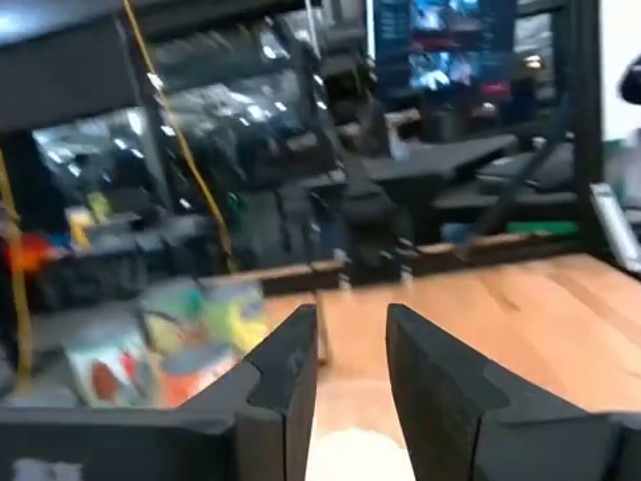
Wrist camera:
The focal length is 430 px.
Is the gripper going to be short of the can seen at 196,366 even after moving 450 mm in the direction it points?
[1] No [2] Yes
1
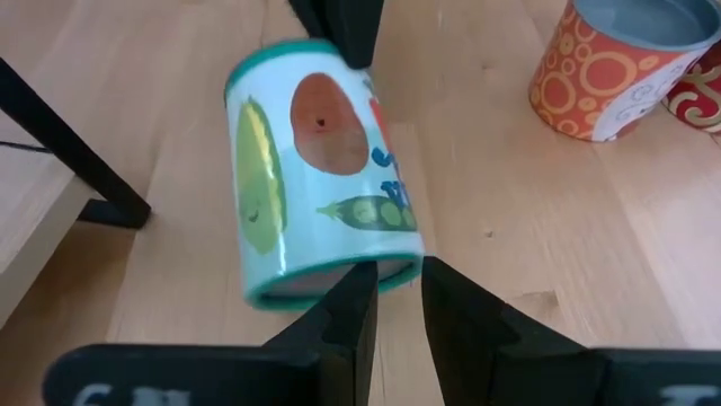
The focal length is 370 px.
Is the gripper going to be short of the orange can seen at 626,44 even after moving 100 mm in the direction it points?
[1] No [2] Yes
1
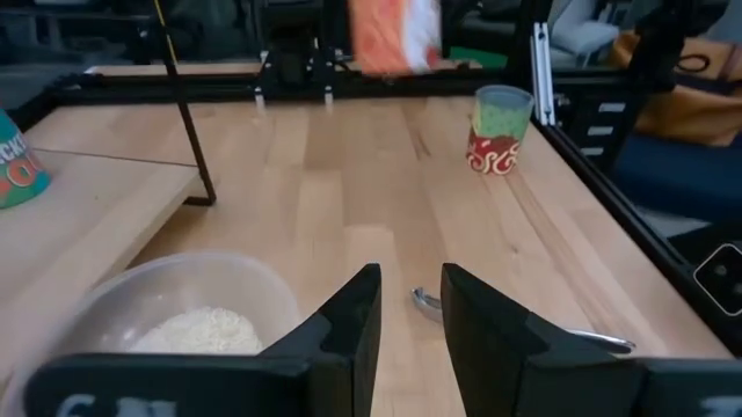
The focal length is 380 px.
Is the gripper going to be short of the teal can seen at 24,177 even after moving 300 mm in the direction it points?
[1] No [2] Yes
1
